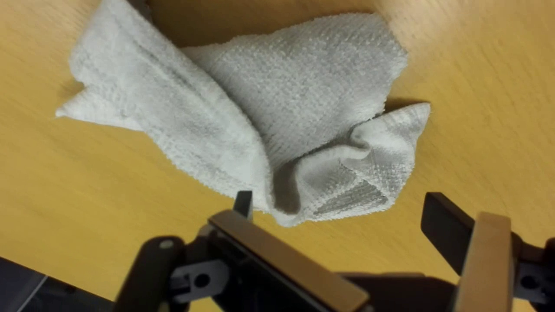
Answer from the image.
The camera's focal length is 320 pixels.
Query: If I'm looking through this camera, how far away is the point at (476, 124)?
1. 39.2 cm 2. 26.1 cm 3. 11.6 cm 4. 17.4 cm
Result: 2
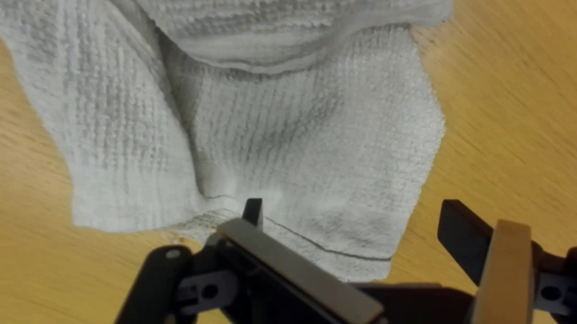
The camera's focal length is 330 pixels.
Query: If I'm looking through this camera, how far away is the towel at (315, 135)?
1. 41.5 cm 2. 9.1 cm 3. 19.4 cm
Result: 3
